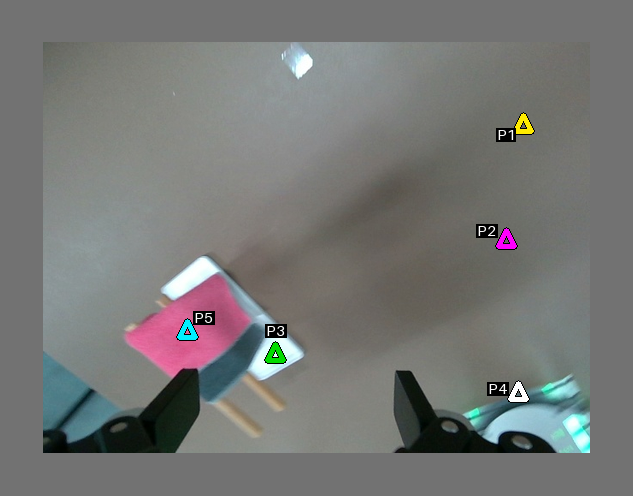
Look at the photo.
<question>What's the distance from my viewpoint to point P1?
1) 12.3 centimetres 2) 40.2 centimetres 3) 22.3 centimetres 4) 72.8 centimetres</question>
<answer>2</answer>
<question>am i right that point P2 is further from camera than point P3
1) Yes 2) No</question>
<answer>2</answer>
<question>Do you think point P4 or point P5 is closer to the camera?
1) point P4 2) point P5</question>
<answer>2</answer>
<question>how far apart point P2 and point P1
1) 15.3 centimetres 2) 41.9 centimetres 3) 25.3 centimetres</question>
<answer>1</answer>
